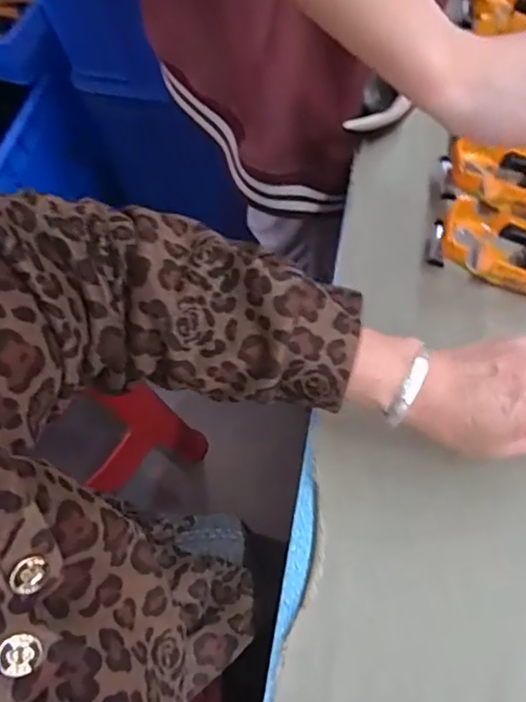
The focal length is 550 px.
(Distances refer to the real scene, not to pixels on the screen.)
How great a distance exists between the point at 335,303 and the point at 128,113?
41.06 inches

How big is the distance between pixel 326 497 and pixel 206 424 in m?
0.841

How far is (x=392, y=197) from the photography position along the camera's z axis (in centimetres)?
55.2

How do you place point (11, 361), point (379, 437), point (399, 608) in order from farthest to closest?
1. point (379, 437)
2. point (399, 608)
3. point (11, 361)

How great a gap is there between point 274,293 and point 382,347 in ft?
0.232

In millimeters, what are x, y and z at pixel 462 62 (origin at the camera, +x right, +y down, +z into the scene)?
(109, -148, 306)

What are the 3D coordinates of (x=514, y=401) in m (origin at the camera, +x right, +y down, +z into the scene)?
(0.143, 0.029, 0.288)

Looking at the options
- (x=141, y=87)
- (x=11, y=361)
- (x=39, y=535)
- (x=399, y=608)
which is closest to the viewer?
(x=39, y=535)

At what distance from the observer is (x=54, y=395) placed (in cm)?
29.5

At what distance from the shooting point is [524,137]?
1.048ft

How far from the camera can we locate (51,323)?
11.22 inches

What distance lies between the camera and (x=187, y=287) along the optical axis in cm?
32.3

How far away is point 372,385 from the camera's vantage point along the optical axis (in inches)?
12.57

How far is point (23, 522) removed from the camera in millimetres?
211

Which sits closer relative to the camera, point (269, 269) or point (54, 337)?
point (54, 337)

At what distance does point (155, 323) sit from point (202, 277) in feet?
0.117

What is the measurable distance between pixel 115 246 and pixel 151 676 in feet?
0.726

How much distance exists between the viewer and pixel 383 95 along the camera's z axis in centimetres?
53.4

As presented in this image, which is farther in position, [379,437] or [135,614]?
[379,437]

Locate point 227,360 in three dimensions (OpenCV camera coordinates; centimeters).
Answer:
(-1.6, 1.0, 33.4)

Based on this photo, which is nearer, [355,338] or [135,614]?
[135,614]

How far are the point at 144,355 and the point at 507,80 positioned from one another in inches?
9.71

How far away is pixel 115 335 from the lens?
311mm
